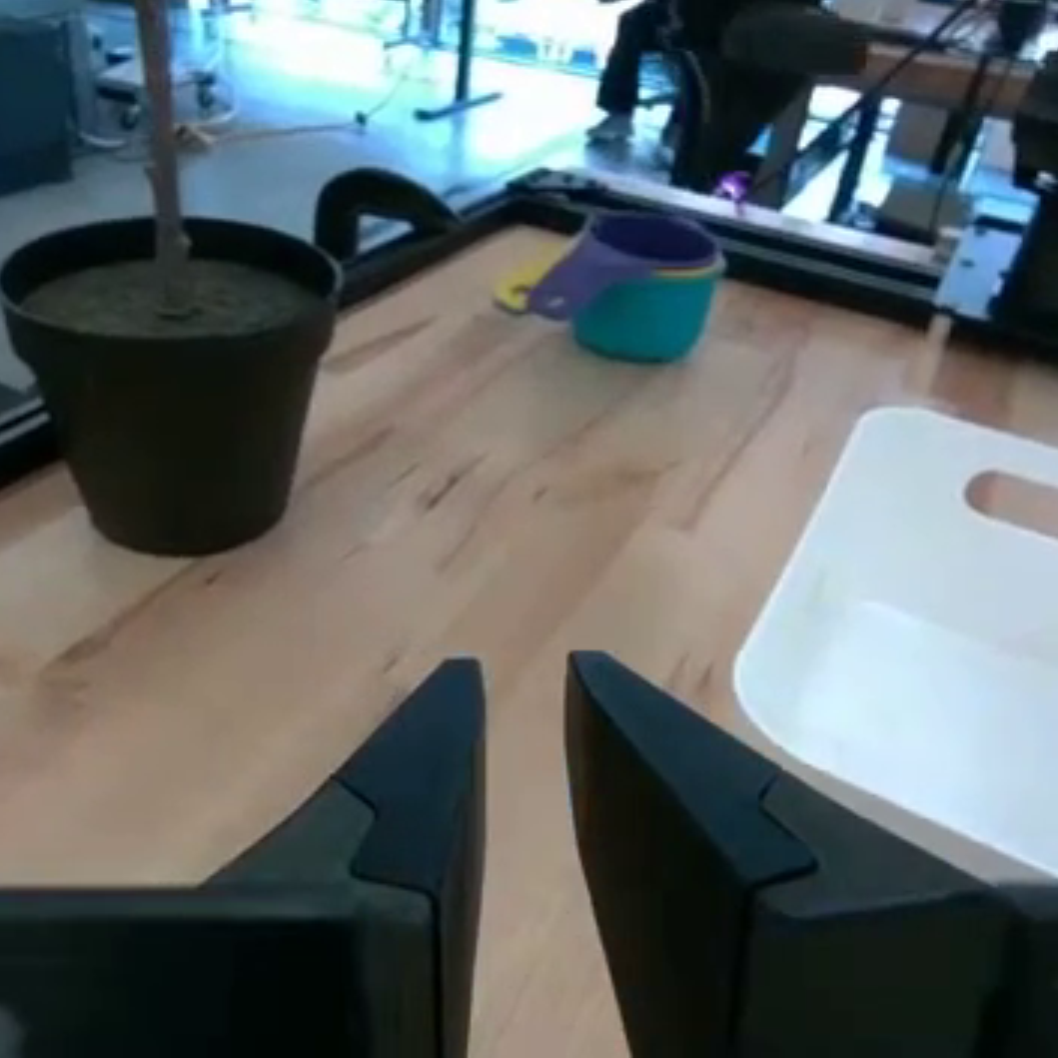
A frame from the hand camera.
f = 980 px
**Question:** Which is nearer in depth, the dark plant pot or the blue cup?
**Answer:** The dark plant pot.

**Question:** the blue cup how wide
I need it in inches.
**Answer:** Approximately 3.5 inches.

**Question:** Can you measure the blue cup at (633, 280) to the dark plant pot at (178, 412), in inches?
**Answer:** Approximately 11.7 inches.

